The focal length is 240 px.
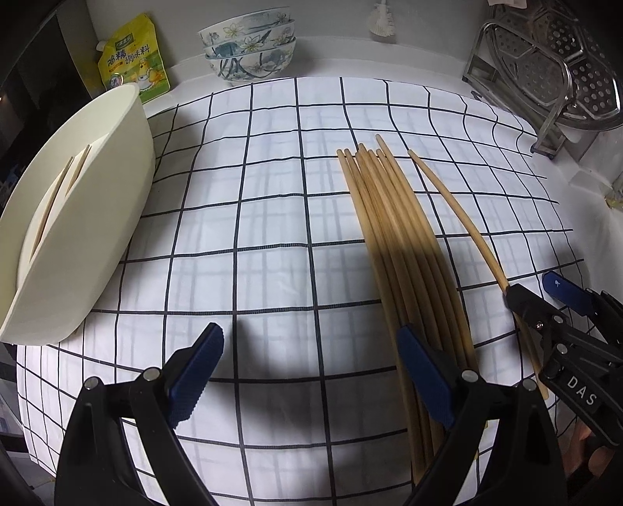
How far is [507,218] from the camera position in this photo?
0.155m

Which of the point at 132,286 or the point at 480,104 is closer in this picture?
the point at 132,286

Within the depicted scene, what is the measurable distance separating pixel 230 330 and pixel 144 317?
6.4 centimetres

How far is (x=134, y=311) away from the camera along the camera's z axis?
0.420ft

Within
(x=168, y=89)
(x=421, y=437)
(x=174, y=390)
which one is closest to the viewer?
(x=174, y=390)

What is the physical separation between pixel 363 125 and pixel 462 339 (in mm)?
198

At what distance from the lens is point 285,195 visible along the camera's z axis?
162mm

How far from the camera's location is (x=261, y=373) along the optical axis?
116mm

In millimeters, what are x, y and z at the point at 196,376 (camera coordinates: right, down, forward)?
(-45, 46, 79)

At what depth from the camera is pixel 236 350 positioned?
0.121 m

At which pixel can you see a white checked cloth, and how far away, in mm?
[253,217], 155 mm

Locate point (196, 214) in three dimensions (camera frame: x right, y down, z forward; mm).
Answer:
(-84, -34, 158)

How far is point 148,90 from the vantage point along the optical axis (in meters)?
0.250

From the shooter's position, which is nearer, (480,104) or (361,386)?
(361,386)

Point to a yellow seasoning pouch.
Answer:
(134,58)

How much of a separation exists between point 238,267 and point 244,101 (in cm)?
18.3

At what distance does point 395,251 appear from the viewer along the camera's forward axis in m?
0.141

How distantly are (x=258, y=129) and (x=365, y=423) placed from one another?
241 mm

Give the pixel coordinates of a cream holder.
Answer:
(78,217)

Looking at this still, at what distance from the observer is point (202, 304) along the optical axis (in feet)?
0.432
